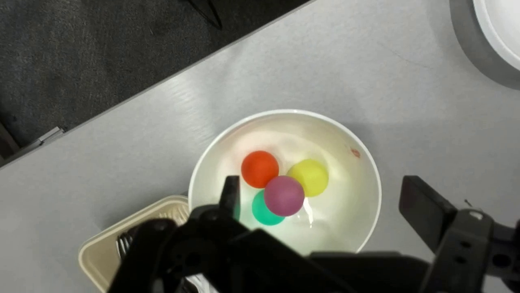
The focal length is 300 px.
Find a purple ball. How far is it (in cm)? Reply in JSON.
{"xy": [284, 195], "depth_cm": 29.0}
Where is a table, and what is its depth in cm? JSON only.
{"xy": [406, 97], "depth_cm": 32.4}
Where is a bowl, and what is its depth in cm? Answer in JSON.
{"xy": [353, 195], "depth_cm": 31.0}
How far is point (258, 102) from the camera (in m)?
0.326
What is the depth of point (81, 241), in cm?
37.7
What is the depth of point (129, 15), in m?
1.046
